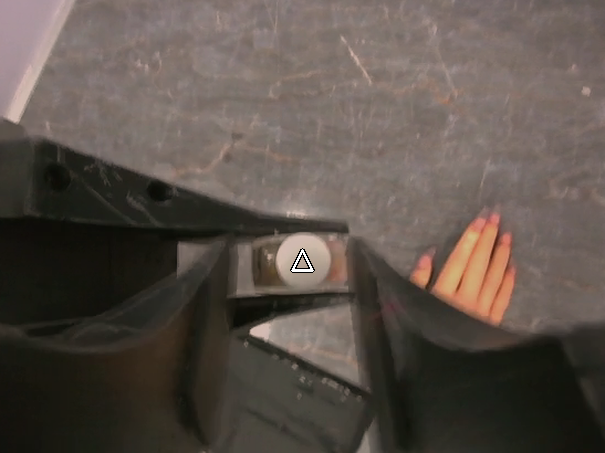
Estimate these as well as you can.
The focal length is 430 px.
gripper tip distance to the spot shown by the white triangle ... 2.6 centimetres.
